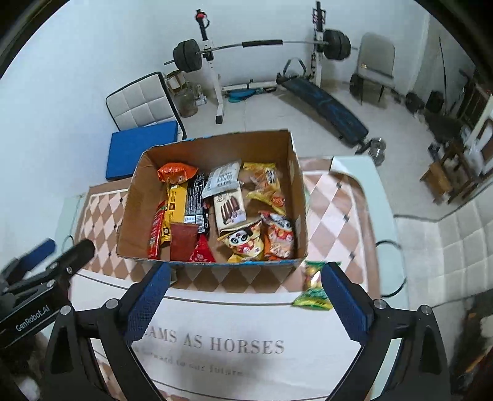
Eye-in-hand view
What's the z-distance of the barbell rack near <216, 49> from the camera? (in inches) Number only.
46.5
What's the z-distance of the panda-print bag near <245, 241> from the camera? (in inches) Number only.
12.9
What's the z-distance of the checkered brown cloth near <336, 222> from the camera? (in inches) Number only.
14.6
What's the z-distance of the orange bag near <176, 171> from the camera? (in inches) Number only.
15.0
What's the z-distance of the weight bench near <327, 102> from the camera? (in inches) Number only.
52.8
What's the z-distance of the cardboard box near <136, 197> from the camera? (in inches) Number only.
14.4
